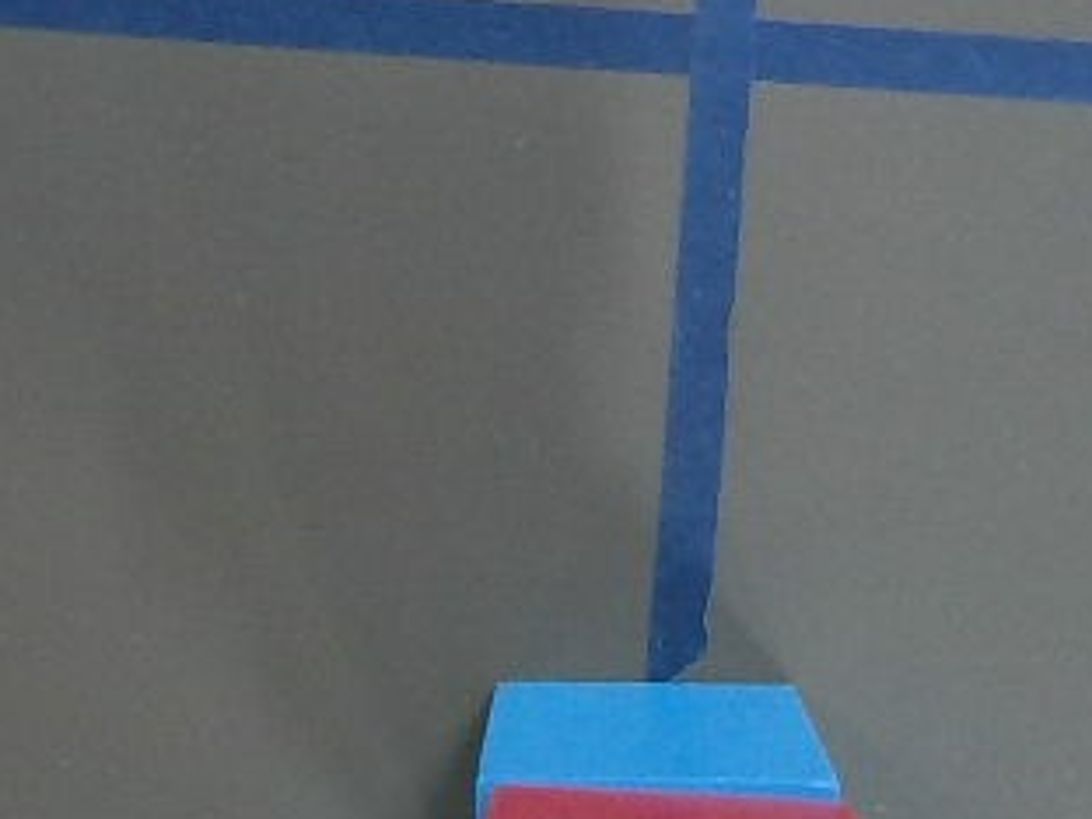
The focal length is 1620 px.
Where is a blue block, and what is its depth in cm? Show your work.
Location: (726, 726)
Endpoints: (481, 758), (813, 729)
Apparent size = sqrt((813 - 481)^2 + (758 - 729)^2) = 333 px
Physical size: about 5.1 cm
Depth = focal length * physical size / apparent size = 1620 * 5.1 / 333 = 24.8 cm
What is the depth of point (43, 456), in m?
0.266
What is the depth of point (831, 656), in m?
0.270
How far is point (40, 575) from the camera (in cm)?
26.7
